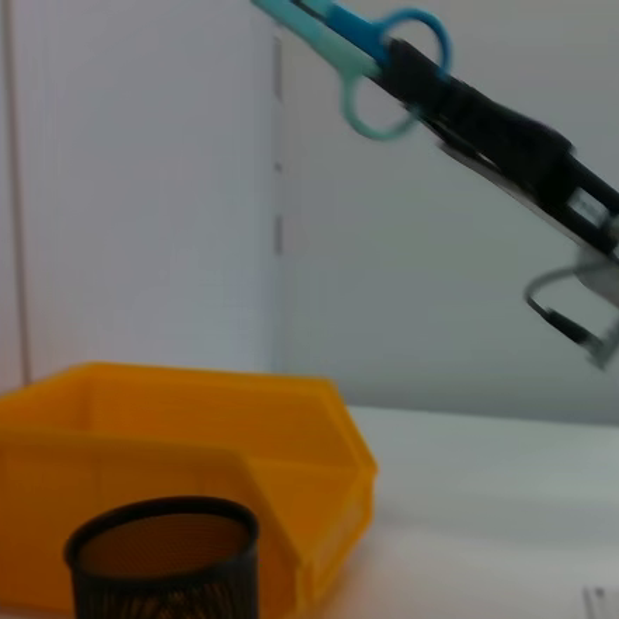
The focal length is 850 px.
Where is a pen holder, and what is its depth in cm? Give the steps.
Location: (169, 591)
Edges: (71, 588), (258, 583)
Apparent span = sqrt((258 - 71)^2 + (588 - 583)^2) = 187 px
Physical span: about 7.7 cm
Distance = focal length * physical span / apparent span = 850 * 7.7 / 187 = 35.0 cm
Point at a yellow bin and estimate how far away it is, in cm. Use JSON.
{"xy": [163, 465], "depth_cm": 45.8}
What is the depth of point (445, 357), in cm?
94.9
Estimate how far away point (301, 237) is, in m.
0.950
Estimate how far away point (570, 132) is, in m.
0.873
